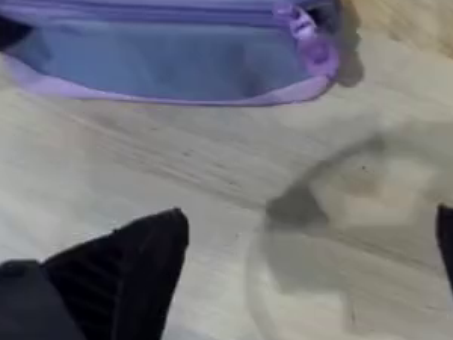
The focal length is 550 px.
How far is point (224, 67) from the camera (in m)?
0.306
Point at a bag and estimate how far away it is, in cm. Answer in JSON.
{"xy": [203, 34], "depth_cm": 28.0}
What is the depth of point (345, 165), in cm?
36.6
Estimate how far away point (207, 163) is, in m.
0.375
